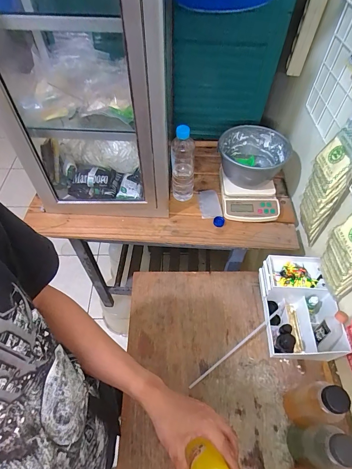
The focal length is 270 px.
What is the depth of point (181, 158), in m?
0.721
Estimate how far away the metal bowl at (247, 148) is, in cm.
79.7
